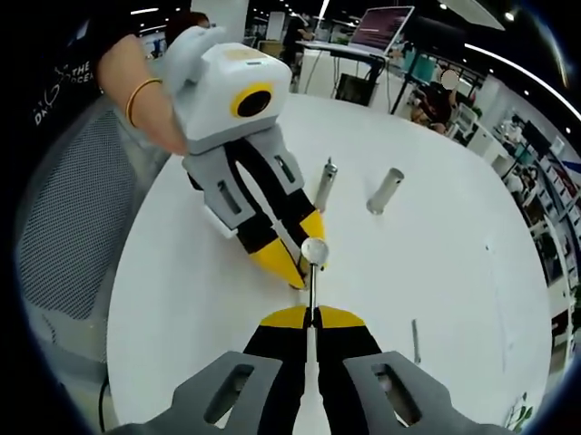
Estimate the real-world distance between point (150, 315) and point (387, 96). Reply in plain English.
Just about 219.2 centimetres.
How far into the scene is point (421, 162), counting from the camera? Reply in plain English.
35.4 centimetres from the camera.
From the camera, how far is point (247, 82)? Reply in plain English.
Looks like 7.7 centimetres.
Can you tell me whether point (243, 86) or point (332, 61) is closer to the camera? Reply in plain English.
It looks like point (243, 86) is nearer.
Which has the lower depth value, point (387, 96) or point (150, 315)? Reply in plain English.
Point (150, 315), I think.
